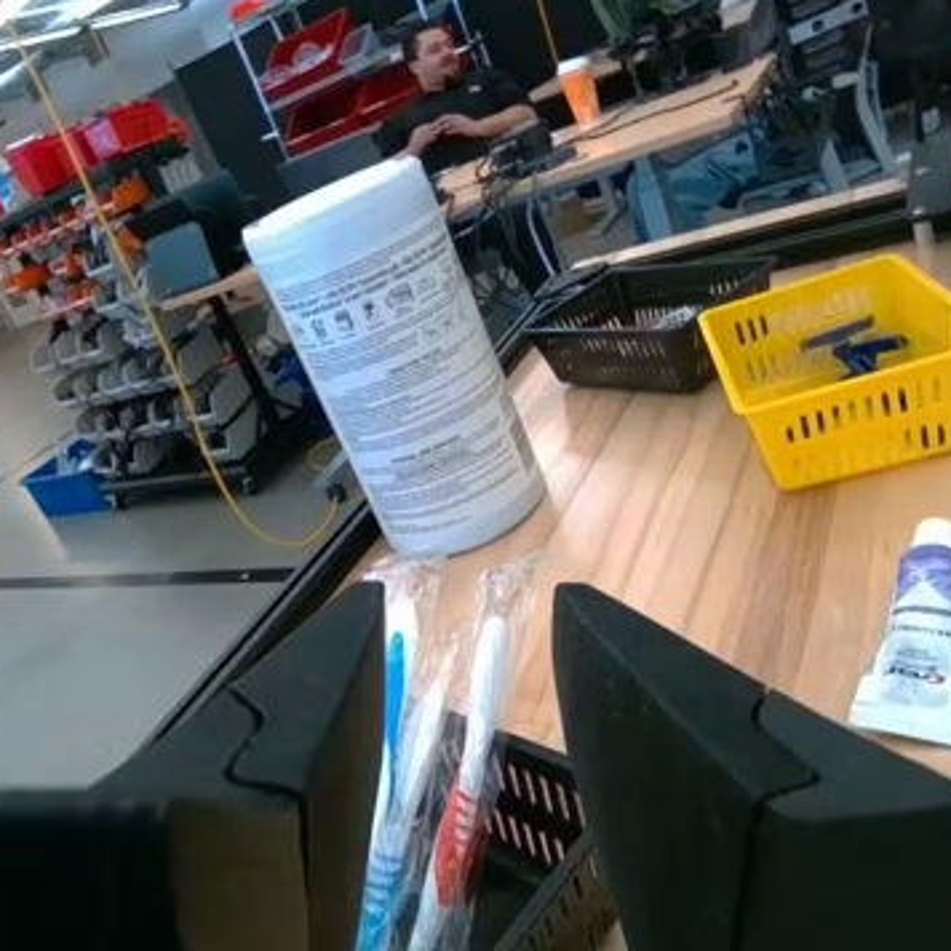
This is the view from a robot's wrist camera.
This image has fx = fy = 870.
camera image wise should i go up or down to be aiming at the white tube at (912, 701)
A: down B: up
A
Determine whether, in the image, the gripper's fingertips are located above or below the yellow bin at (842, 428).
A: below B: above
A
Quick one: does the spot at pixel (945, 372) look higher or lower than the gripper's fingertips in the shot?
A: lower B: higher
B
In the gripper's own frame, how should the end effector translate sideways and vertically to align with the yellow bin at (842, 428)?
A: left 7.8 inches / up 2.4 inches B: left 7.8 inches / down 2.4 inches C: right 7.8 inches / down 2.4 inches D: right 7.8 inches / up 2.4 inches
C
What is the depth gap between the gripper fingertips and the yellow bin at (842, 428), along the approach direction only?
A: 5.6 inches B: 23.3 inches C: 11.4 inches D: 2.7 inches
C
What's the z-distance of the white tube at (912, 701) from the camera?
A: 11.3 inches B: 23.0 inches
A
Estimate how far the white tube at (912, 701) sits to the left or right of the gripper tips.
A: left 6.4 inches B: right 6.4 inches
B
